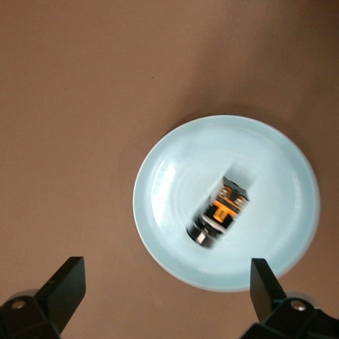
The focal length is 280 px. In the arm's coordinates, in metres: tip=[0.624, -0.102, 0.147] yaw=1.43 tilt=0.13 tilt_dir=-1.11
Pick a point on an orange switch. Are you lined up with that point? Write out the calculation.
Orange switch: pixel (217, 212)
Going straight down, the gripper lands at: (189, 205)
Gap right in the image ≈ 0.030 m
Gap up in the image ≈ 0.003 m
Image right, in the arm's axes = (cos(yaw), sin(yaw)) = (cos(1.43), sin(1.43)) = (0.140, 0.990)
Image up, in the arm's axes = (-sin(yaw), cos(yaw)) = (-0.990, 0.140)
Move = gap right · image right + gap up · image up = 0.030 · (0.140, 0.990) + 0.003 · (-0.990, 0.140) = (0.001, 0.030) m
Target = tip + move = (0.624, -0.102) + (0.001, 0.030) = (0.625, -0.072) m
Distance to move = √(0.001² + 0.030²) = 0.030 m
Lined up (within 0.02 m)? 0.030 ≥ 0.02, so no
